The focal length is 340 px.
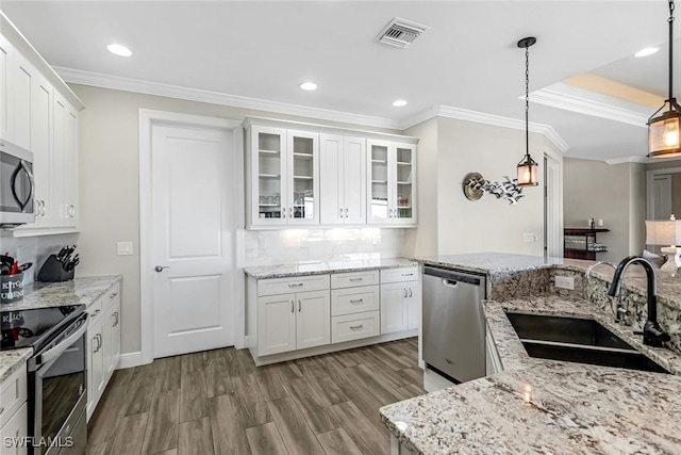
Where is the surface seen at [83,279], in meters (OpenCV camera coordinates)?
(-2.19, 0.44, 2.89)

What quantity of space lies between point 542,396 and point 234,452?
6.07ft

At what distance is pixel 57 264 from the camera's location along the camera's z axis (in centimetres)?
268

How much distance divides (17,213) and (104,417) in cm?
154

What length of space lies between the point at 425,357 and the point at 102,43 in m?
3.44

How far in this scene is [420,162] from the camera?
427 cm

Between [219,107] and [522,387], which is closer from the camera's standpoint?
[522,387]

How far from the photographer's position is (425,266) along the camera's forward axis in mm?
2766

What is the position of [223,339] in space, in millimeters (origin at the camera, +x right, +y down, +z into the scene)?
(-1256, 1205, 3666)

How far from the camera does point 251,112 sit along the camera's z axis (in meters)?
3.76

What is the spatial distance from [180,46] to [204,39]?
0.75 ft

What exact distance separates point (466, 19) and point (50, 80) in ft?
9.43

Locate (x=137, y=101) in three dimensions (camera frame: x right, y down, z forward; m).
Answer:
(-1.93, -1.19, 3.23)

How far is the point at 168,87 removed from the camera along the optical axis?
3.29 metres

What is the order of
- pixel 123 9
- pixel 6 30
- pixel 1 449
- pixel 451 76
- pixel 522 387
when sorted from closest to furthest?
1. pixel 522 387
2. pixel 1 449
3. pixel 6 30
4. pixel 123 9
5. pixel 451 76

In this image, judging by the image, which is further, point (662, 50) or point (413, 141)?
point (413, 141)

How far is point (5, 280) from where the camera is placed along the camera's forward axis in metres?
2.04

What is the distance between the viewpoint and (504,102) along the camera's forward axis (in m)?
3.77

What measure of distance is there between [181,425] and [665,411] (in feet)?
8.35

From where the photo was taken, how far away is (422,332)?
9.23 ft

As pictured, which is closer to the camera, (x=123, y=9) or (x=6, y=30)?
(x=6, y=30)

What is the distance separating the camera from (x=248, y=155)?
3551 millimetres

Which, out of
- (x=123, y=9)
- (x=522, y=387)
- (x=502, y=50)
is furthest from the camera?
(x=502, y=50)
